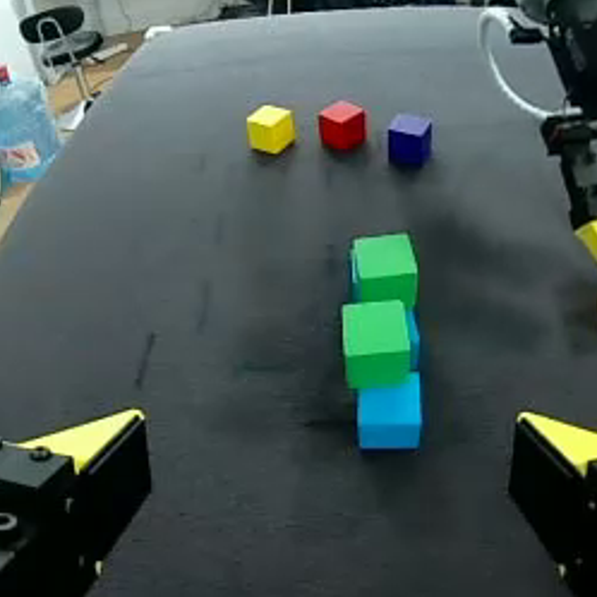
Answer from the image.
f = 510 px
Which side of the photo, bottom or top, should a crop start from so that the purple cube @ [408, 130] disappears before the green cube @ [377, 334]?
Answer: Top
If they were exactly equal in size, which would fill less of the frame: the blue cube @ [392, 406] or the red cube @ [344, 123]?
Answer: The red cube
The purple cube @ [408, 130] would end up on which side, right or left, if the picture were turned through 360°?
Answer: Right
